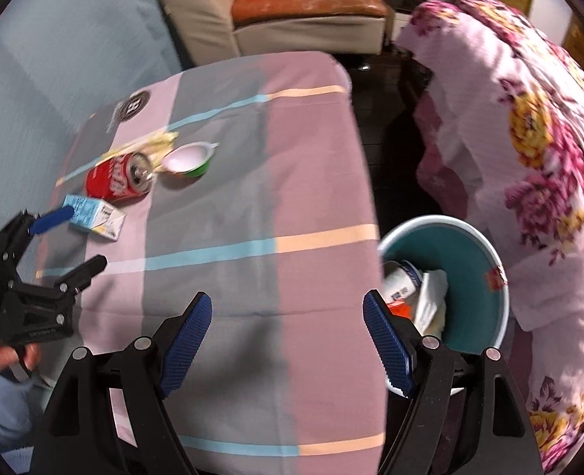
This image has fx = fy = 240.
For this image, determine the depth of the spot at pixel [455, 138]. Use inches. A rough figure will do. 15 in from the camera.
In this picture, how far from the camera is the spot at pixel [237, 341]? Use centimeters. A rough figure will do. 20 cm.
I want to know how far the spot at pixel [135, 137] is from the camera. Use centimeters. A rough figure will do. The spot at pixel [135, 137] sits about 31 cm away.
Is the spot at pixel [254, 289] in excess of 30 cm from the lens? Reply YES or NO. NO.
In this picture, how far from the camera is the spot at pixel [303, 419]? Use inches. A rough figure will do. 7 in, roughly.
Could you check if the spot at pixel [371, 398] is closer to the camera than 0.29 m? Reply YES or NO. YES.
